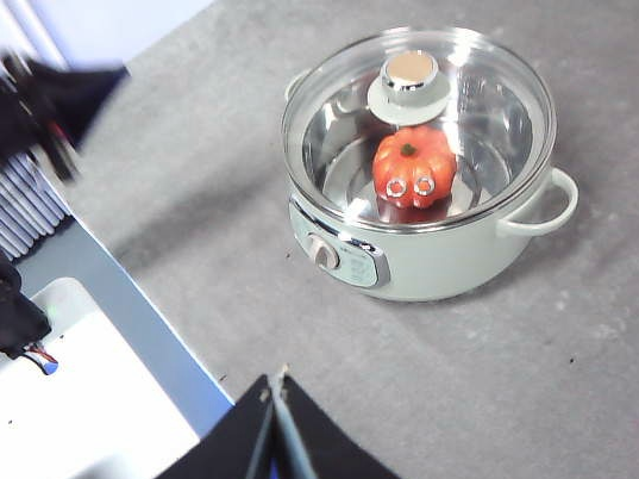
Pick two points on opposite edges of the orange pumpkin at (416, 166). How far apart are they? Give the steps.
True size ~ 7.8 cm
Opposite edges: (373, 166), (456, 166)
Apparent size = 456 - 373 = 83 px
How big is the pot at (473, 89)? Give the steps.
True size ~ 23.7 cm
Opposite edges: (289, 200), (556, 124)
Apparent size = sqrt((556 - 289)**2 + (200 - 124)**2) = 278 px
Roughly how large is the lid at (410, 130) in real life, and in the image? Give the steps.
True size ~ 24.2 cm
Opposite edges: (282, 130), (555, 130)
Apparent size = 555 - 282 = 273 px
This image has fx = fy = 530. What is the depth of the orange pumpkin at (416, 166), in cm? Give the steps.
Depth = focal length * true size / apparent size = 530 * 7.8 / 83 = 49.8 cm
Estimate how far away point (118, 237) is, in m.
0.684
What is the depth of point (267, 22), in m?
0.848
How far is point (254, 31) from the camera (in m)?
0.843
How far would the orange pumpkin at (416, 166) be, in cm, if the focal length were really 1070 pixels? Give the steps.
Depth = focal length * true size / apparent size = 1070 * 7.8 / 83 = 100.6 cm
